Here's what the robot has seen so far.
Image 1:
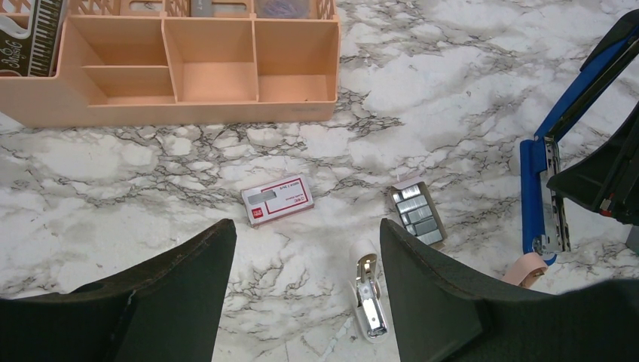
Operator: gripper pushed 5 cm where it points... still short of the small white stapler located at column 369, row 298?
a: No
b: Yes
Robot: a: No
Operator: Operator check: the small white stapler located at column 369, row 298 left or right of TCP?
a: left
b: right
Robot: b: right
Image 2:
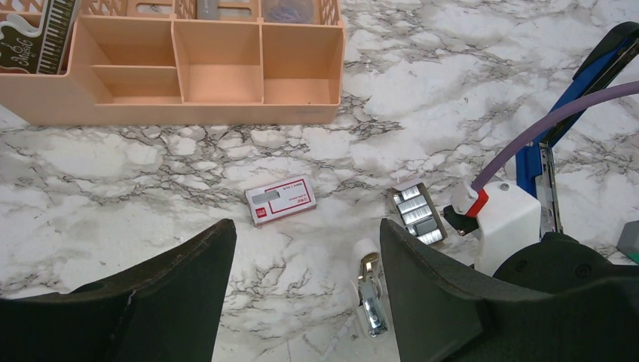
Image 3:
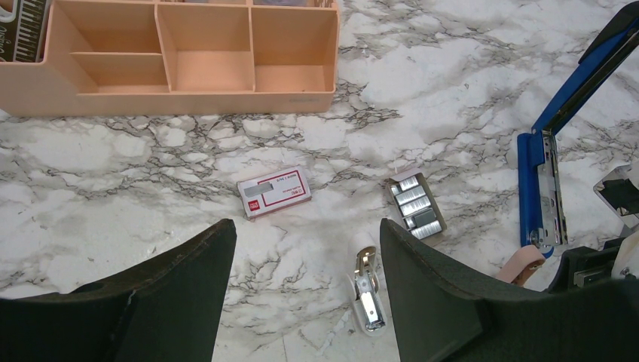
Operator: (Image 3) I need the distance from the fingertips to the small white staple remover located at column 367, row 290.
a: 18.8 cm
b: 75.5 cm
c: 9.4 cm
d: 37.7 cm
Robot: a: 18.8 cm
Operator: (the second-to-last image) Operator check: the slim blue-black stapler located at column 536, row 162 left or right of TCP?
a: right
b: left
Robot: a: right
